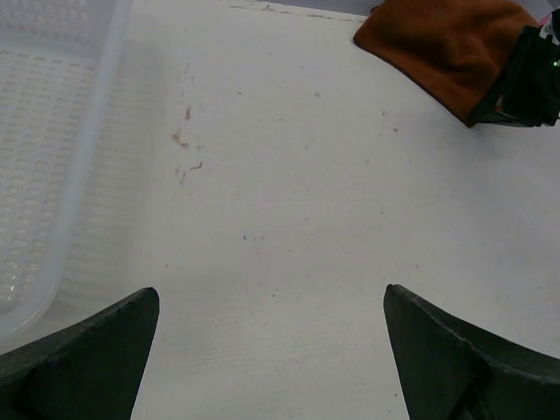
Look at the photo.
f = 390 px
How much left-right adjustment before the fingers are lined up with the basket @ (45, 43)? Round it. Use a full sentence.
The side offset from the fingertips to the basket @ (45, 43) works out to 25 cm left.
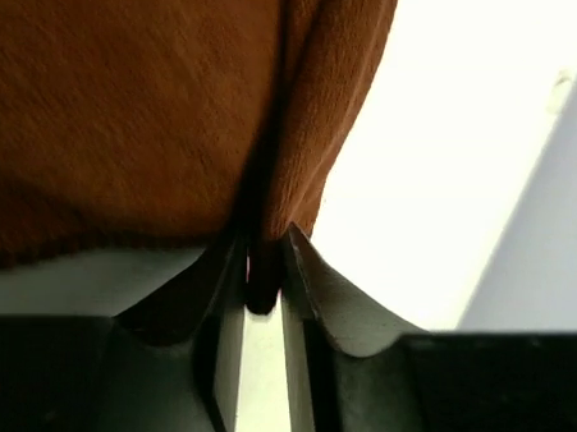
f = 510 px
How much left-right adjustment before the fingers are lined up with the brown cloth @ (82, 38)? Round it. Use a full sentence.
The side offset from the fingertips to the brown cloth @ (82, 38) works out to 3 cm left.
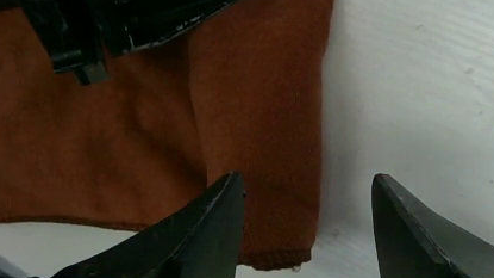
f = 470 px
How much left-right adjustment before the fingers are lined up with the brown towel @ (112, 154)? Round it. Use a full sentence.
The side offset from the fingertips to the brown towel @ (112, 154) works out to 10 cm left.
